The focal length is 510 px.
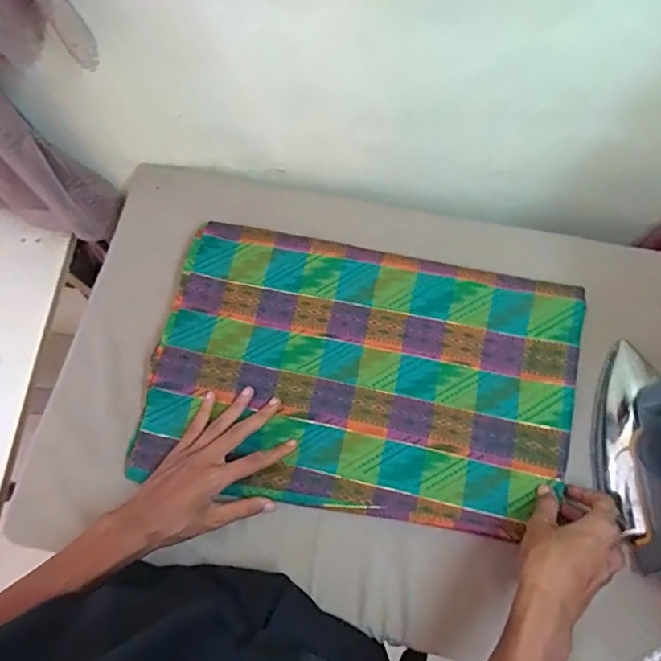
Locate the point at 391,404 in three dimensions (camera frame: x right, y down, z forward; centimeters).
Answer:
(6.5, 8.0, 55.0)

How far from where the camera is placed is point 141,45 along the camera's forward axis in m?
0.50

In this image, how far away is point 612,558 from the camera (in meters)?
0.42

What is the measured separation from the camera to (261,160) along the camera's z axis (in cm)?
65.8

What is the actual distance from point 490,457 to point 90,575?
1.274ft

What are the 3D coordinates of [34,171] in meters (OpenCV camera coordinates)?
(-0.344, -0.185, 0.596)

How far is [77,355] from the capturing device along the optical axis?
619mm

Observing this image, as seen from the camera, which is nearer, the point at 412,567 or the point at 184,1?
the point at 184,1

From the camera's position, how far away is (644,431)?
0.50 metres

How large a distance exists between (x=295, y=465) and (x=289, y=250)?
9.64 inches

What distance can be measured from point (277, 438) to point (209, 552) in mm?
131

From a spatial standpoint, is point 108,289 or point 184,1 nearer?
point 184,1

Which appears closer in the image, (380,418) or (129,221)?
(380,418)

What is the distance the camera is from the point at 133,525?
47.2cm

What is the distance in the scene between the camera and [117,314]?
634 millimetres

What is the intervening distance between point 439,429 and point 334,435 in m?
0.11

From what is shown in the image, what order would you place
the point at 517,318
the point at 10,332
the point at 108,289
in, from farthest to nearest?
the point at 10,332 > the point at 108,289 > the point at 517,318

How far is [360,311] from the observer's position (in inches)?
22.77

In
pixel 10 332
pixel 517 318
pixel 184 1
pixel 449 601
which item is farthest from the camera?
pixel 10 332

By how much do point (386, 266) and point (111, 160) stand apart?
1.269ft

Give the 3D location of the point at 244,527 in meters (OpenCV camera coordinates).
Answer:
(-0.089, 0.205, 0.533)

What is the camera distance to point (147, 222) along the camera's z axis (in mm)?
644

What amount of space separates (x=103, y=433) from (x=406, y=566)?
37.3cm
